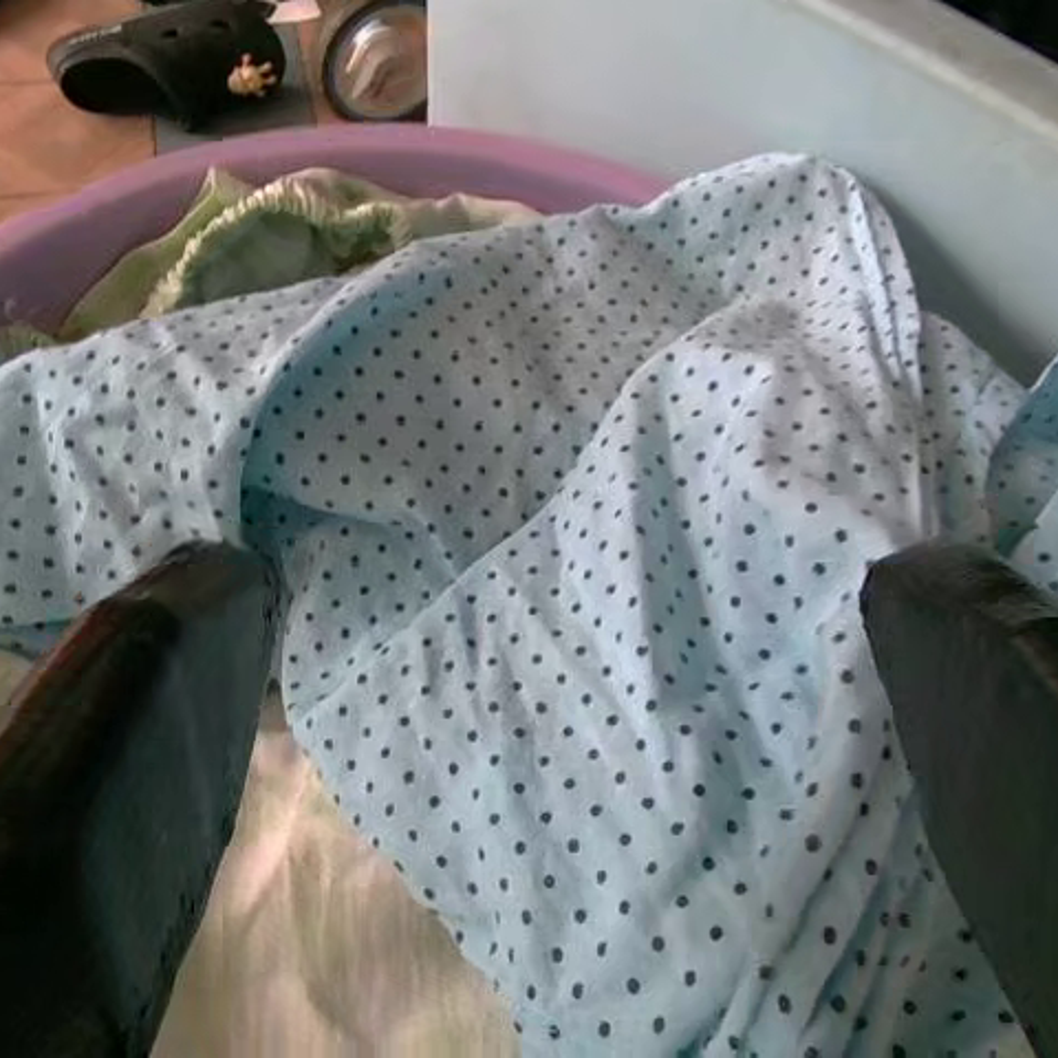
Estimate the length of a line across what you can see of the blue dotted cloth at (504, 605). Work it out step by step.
Actual size ≈ 15.1 cm
Opposite edges: (504, 230), (504, 995)
Size in the image = 995 − 230 = 765 px
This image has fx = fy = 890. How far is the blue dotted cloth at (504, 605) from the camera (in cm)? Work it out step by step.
Distance = focal length × actual size ÷ size in the image = 890 × 15.1 ÷ 765 = 17.6 cm
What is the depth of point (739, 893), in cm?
13.0
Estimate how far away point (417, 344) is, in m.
0.173
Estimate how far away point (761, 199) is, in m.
0.223
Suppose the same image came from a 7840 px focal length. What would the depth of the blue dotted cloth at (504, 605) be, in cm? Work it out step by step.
Distance = focal length × actual size ÷ size in the image = 7840 × 15.1 ÷ 765 = 154.8 cm
